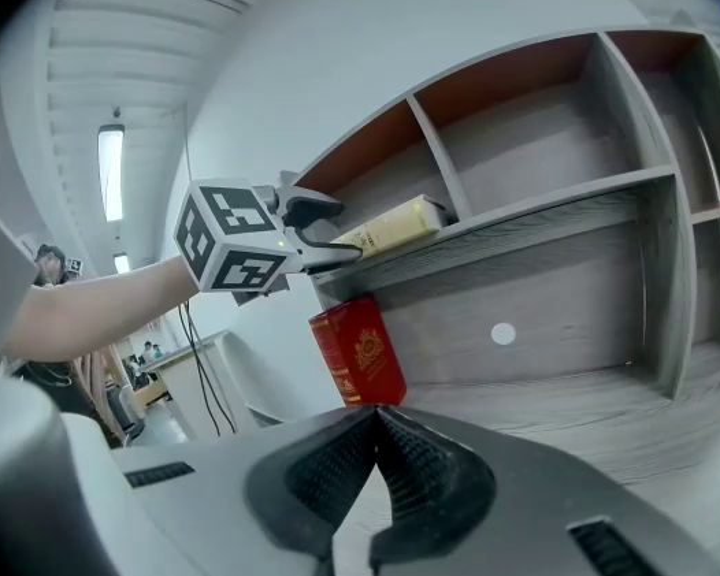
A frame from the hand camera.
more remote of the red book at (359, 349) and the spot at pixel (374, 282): The spot at pixel (374, 282).
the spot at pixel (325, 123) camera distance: 19 in.
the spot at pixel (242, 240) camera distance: 5 in.
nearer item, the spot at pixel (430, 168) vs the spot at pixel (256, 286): The spot at pixel (256, 286).
